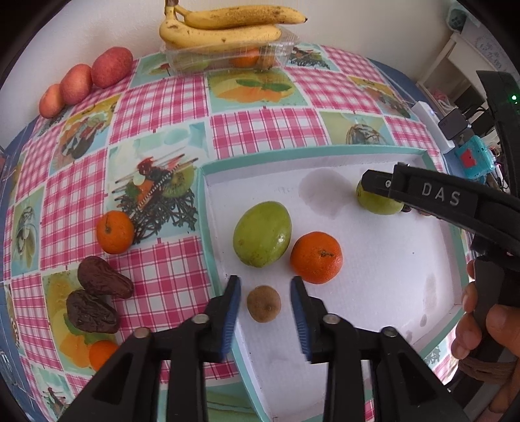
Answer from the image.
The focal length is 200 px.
Q: Ignoring how they appear in the image, which is smaller: the green fruit at (262, 232) or the small brown kiwi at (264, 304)?
A: small brown kiwi
Q: Would the gripper, opening to 0.02 meters, be too small for the orange at (317, 258)?
A: Yes
Q: Does the small brown kiwi need to move down or up in the image so that it reaches the green fruit at (262, 232)?
A: up
Q: Across the image, toward the white tray at (401, 276), which way does the orange at (317, 258) need to go? Left or right?
A: right
Q: From the camera's view, compared with the white tray at (401, 276), is the small brown kiwi right or left?
A: left
Q: which direction does the white tray at (401, 276) need to be dragged to reach the green fruit at (262, 232), right or left?
A: left
